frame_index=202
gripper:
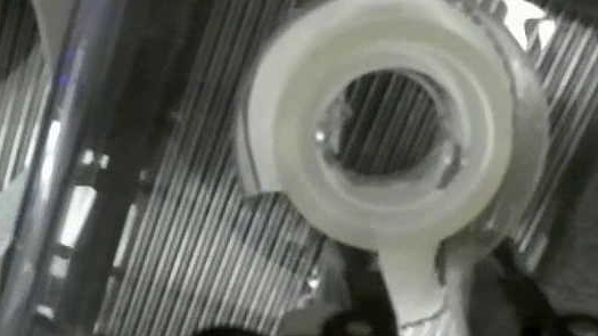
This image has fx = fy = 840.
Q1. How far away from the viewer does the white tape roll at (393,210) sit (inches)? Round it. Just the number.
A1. 6

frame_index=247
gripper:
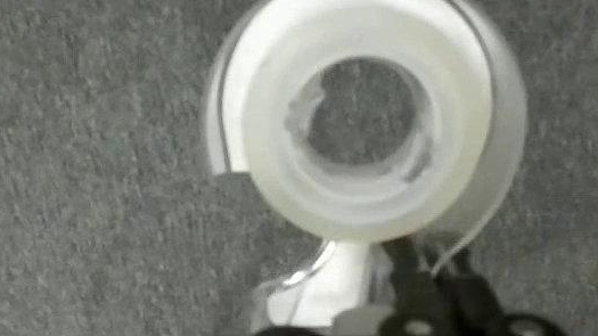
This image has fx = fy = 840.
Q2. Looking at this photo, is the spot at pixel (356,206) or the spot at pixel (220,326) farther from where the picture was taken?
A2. spot at pixel (220,326)

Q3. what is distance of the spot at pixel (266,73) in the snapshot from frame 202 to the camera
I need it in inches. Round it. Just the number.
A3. 6

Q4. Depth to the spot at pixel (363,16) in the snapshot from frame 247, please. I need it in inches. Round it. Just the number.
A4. 6

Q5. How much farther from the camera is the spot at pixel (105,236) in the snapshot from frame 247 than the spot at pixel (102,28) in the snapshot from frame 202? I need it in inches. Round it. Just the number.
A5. 7

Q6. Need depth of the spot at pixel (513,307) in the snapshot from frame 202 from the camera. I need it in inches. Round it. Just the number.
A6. 6

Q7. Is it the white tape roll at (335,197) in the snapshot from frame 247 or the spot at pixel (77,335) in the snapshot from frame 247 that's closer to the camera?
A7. white tape roll at (335,197) in the snapshot from frame 247

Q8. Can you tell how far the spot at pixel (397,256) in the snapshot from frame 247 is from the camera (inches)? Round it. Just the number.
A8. 6

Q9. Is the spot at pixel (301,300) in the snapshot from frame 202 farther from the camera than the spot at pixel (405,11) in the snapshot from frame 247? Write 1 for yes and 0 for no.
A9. 1

